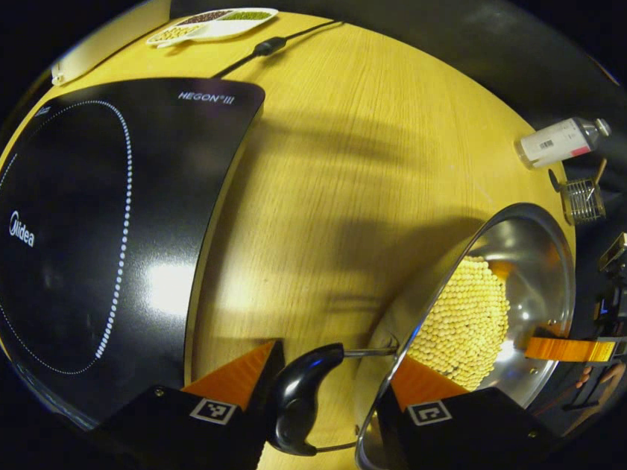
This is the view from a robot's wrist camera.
Relative to the camera, the surface at (282, 349) sits at a depth of 5.4in.
The range from the camera to the surface at (517, 185) is 8.8in.
Seen from the camera, of the surface at (441, 238) and the surface at (238, 179) the further one is the surface at (441, 238).
The camera sees the surface at (244, 297) at a depth of 5.4in.
